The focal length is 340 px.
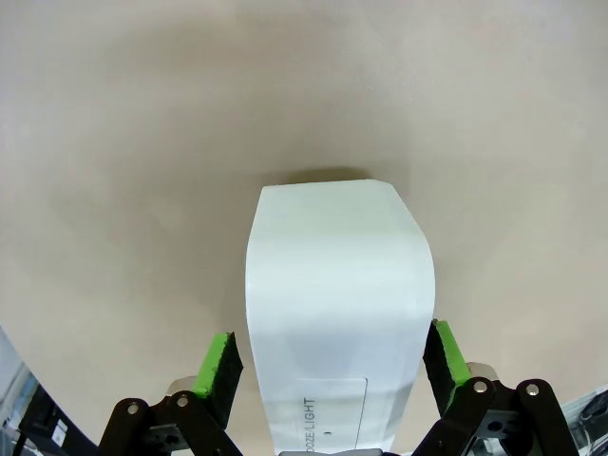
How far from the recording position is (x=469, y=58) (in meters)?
0.114

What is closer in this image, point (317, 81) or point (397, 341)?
point (397, 341)

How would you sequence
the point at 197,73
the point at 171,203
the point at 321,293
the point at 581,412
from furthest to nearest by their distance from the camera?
the point at 581,412 > the point at 171,203 > the point at 197,73 > the point at 321,293

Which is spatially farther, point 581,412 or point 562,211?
point 581,412

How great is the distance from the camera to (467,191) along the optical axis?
0.475ft

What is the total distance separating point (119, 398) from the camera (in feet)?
0.668

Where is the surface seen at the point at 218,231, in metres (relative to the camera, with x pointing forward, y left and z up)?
(0.146, 0.040, 0.006)

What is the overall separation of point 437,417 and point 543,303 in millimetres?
124

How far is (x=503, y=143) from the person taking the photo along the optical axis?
0.134 meters

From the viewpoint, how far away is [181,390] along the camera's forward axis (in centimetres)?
9.5

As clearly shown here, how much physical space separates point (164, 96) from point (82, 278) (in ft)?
0.346

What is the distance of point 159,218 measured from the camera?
0.140 metres

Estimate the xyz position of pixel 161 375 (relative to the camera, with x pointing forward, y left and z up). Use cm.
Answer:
(19.2, 9.4, -8.2)

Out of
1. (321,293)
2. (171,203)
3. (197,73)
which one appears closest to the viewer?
(321,293)

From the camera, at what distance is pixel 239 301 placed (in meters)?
0.166

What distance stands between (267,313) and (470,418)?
0.060 meters

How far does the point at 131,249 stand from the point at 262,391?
9.7 centimetres

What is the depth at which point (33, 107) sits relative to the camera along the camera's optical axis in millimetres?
107

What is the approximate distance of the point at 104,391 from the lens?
0.657 feet

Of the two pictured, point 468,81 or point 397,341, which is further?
point 468,81

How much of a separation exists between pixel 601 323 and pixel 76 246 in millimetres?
378

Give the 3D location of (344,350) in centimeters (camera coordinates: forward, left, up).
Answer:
(8.5, -0.9, -2.7)
